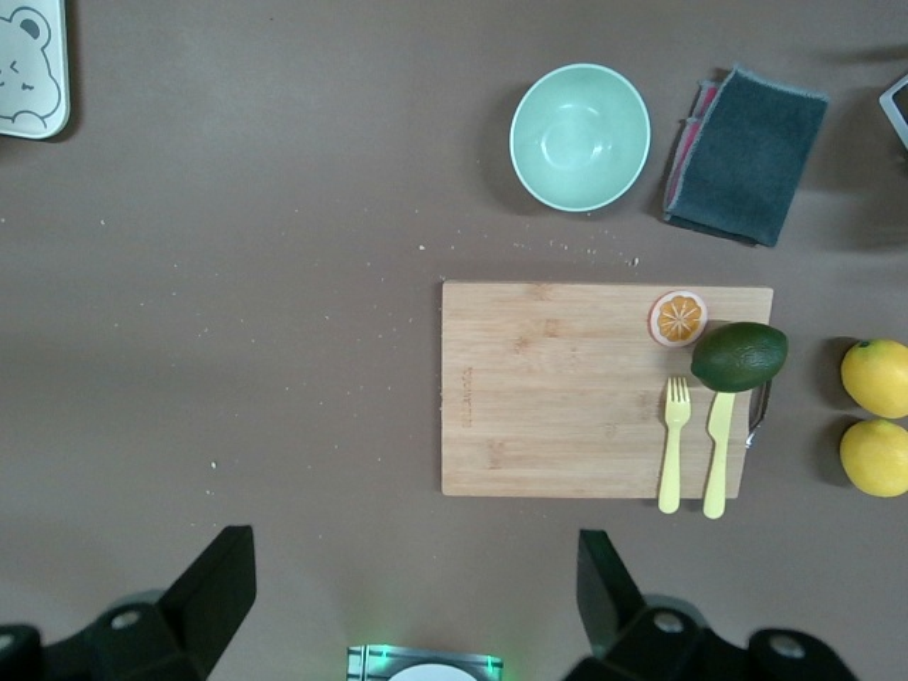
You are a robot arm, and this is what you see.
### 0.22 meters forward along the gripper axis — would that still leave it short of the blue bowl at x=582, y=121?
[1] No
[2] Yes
2

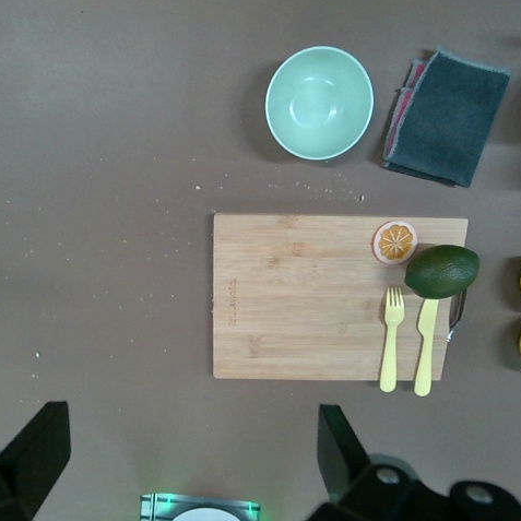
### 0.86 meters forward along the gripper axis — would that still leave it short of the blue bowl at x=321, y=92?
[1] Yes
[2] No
2

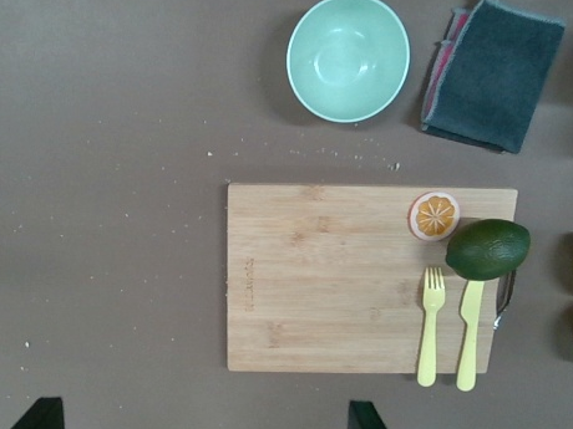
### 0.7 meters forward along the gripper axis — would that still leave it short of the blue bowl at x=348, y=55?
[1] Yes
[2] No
2

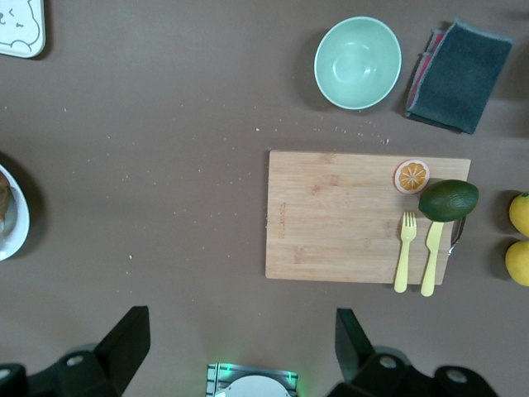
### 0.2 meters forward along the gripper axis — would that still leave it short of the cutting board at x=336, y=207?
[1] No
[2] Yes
2

